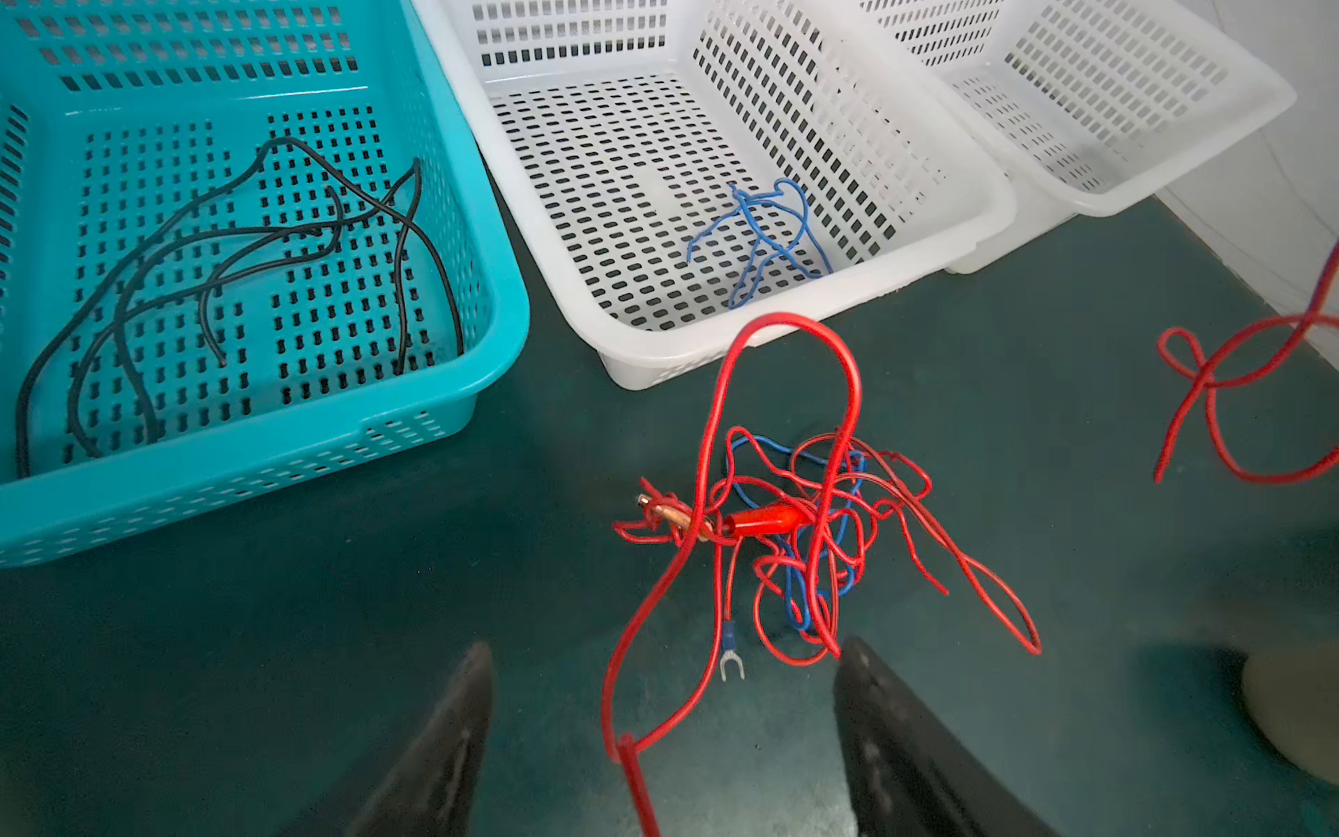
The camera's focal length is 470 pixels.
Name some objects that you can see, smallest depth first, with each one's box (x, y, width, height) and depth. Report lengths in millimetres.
- blue wire: [732, 435, 136, 196]; 251 mm
- blue wire: [686, 178, 147, 131]; 329 mm
- white plastic basket: [415, 0, 599, 389]; 372 mm
- white plastic basket: [837, 0, 459, 270]; 468 mm

